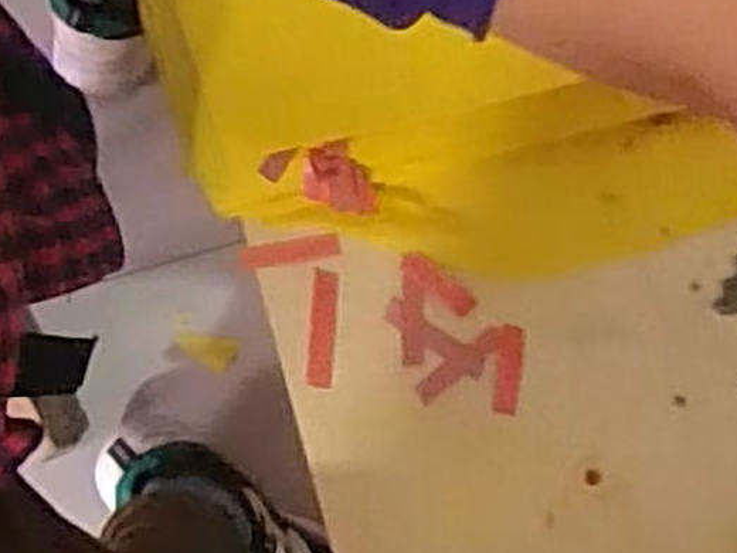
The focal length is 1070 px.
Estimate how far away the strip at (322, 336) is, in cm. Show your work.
Edge pixels: (325, 269), (319, 388)
Real size ~ 5.3 cm
Apparent size = sqrt((325 - 319)**2 + (388 - 269)**2) = 119 px
Depth = focal length * real size / apparent size = 1070 * 5.3 / 119 = 47.7 cm
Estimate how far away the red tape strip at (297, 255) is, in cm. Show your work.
Edge pixels: (241, 258), (340, 244)
Real size ~ 4.5 cm
Apparent size = sqrt((340 - 241)**2 + (258 - 244)**2) = 100 px
Depth = focal length * real size / apparent size = 1070 * 4.5 / 100 = 48.1 cm
